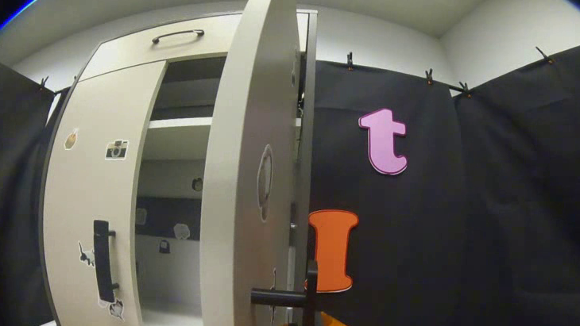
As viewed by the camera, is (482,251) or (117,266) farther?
(482,251)

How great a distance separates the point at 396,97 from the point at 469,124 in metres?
0.345

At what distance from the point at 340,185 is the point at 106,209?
0.698 m

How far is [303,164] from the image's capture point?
1.128 ft

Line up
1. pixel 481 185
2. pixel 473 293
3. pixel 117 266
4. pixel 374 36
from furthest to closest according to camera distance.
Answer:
pixel 374 36
pixel 481 185
pixel 473 293
pixel 117 266

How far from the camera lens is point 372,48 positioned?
1.689 metres

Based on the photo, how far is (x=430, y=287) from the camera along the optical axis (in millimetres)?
718

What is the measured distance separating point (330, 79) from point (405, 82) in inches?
13.28

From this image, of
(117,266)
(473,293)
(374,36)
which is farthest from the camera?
(374,36)

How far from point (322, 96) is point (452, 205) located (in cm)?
67.9

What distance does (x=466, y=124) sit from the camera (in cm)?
90.7

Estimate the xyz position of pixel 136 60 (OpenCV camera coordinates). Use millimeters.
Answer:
(-316, -266, 426)

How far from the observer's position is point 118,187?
0.345 metres

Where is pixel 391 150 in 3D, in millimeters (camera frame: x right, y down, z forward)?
(367, -65, 885)

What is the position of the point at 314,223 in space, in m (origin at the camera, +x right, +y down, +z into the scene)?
(0.079, 0.220, 0.799)

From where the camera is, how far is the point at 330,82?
0.984 meters

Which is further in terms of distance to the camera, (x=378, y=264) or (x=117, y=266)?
(x=378, y=264)

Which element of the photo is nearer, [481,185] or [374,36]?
[481,185]

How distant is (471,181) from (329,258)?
664 millimetres

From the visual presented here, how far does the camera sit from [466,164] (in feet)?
2.842

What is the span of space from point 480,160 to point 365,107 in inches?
20.38

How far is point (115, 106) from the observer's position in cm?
38.8

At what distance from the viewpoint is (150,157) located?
598 mm
